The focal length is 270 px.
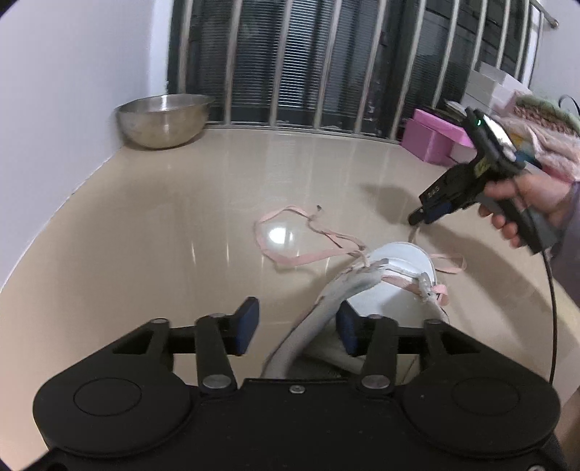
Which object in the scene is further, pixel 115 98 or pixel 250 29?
pixel 250 29

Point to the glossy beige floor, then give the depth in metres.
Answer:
[163, 232], 0.284 metres

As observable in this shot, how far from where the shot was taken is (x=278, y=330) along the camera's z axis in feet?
0.680

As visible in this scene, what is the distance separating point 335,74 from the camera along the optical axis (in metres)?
0.638

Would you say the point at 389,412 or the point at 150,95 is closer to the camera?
the point at 389,412

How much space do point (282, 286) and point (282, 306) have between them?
0.078ft

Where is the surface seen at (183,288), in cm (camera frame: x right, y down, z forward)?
(-10.2, 4.3, 22.6)

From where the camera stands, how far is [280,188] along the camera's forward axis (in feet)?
1.322

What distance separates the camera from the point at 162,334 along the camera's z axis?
2.92 inches

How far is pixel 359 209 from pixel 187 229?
0.773 ft

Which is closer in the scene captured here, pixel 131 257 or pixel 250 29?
pixel 131 257

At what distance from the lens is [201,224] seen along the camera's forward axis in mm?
304

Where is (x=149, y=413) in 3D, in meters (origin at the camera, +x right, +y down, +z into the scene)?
(-0.031, 0.036, 0.041)

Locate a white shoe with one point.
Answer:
[394, 275]

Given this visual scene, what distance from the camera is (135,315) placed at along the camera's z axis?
0.193 meters

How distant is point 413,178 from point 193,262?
1.556 feet

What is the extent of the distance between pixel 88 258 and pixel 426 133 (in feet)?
2.517

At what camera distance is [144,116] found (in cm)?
41.3

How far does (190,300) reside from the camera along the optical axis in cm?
21.7
